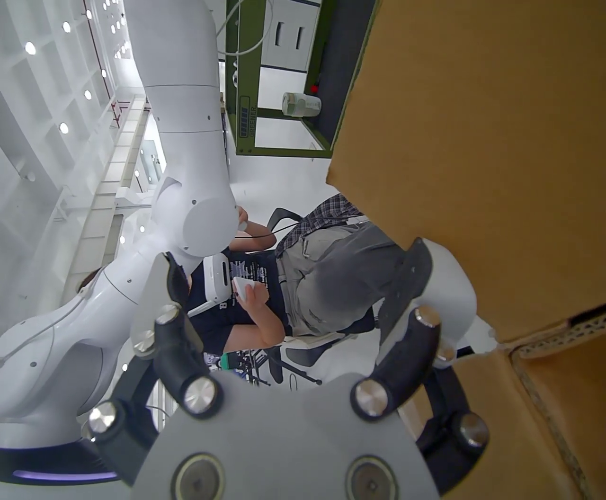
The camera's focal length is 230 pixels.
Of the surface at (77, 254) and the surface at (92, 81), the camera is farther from the surface at (92, 81).
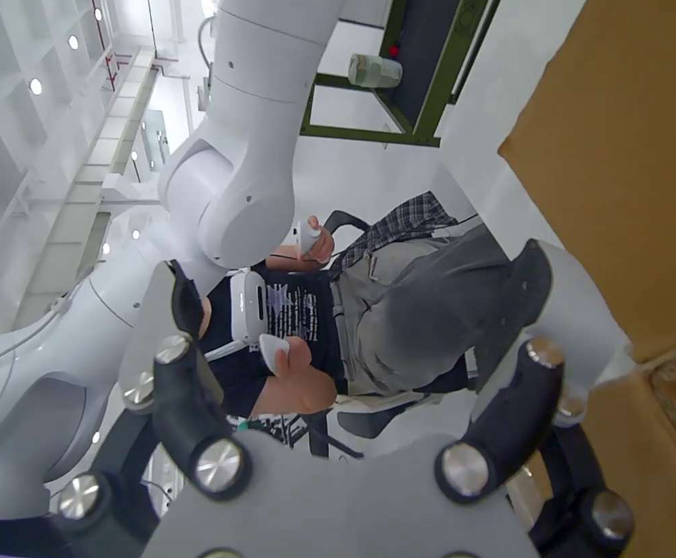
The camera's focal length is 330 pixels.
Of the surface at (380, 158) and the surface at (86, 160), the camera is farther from the surface at (86, 160).
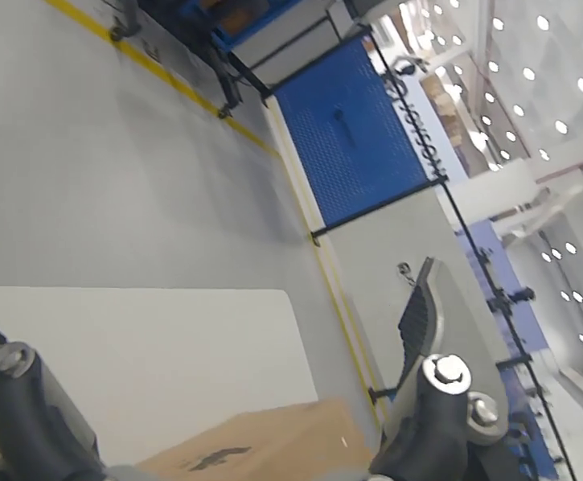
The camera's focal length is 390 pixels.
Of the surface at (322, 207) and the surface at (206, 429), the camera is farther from the surface at (322, 207).
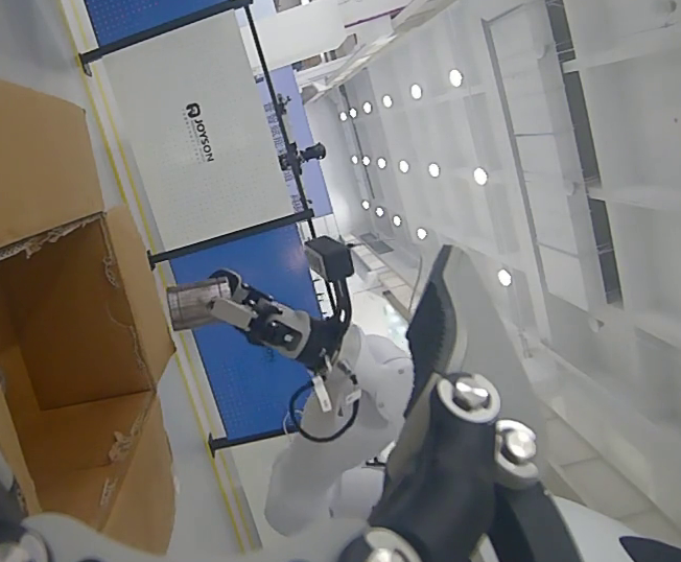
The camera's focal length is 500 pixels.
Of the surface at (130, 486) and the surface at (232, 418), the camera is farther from the surface at (232, 418).
